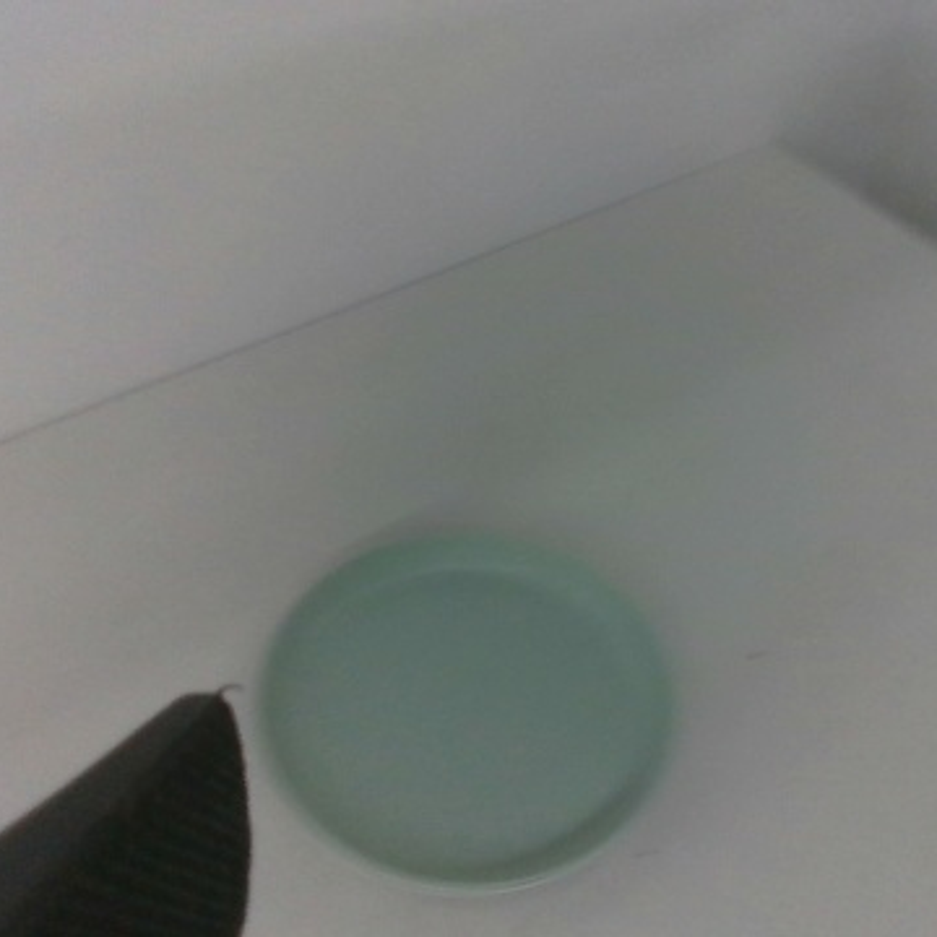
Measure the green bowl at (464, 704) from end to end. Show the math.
Actual span ≈ 18.2 cm
Endpoints: (352, 848), (579, 563)
Span in the image = √((579 − 352)² + (848 − 563)²) = 364 px
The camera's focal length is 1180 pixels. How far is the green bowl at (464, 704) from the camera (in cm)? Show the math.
Distance = focal length × actual span / span in the image = 1180 × 18.2 / 364 = 59.0 cm
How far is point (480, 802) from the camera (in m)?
0.519
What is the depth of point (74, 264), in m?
0.610
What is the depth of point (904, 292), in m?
0.804
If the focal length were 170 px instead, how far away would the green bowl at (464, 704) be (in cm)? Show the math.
Distance = focal length × actual span / span in the image = 170 × 18.2 / 364 = 8.5 cm
